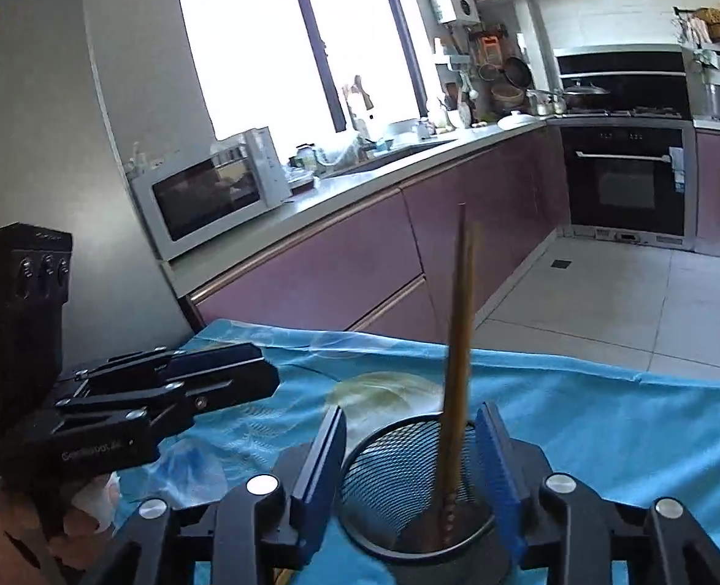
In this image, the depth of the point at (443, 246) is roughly 135.3 cm.
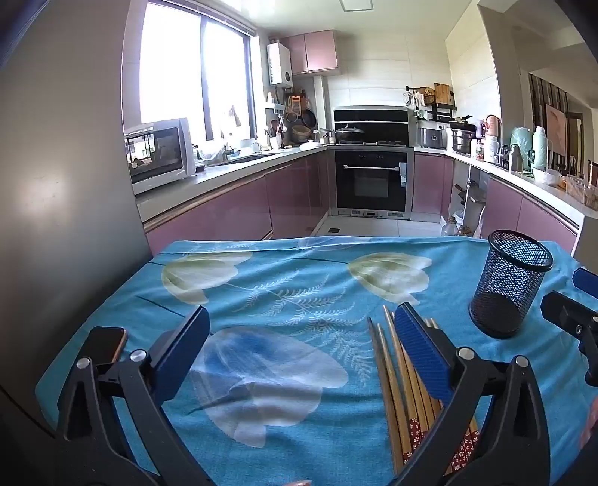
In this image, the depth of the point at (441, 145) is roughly 196.0 cm.
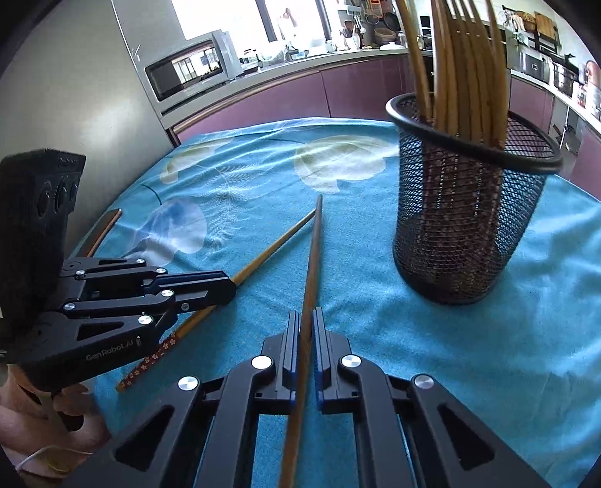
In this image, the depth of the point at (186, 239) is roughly 22.1 cm.
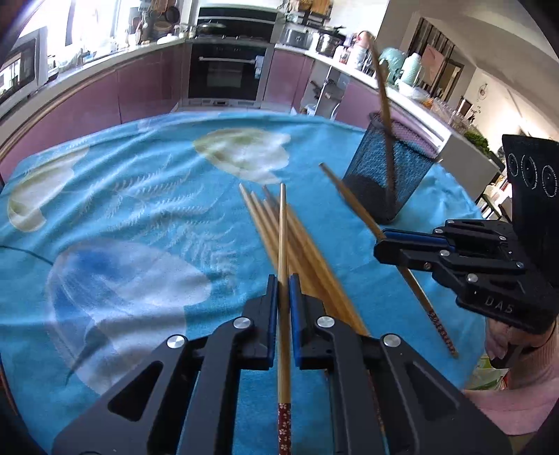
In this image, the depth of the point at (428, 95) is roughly 74.8 cm.
